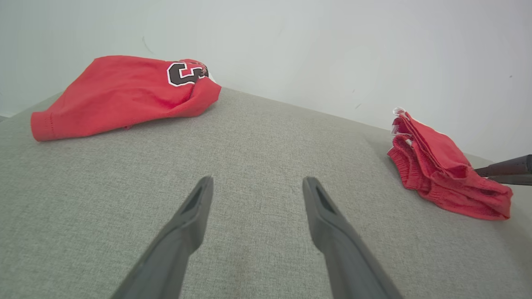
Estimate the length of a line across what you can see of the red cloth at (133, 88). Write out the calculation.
Physical size ≈ 18.9 cm
Opposite edges: (53, 104), (208, 75)
Apparent size = sqrt((208 - 53)^2 + (104 - 75)^2) = 158 px
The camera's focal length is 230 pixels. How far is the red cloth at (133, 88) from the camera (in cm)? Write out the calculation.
Depth = focal length * physical size / apparent size = 230 * 18.9 / 158 = 27.5 cm
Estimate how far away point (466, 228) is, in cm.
25.7
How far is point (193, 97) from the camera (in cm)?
29.0
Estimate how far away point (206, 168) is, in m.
0.23
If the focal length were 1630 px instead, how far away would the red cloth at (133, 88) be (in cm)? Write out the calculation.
Depth = focal length * physical size / apparent size = 1630 * 18.9 / 158 = 195.0 cm
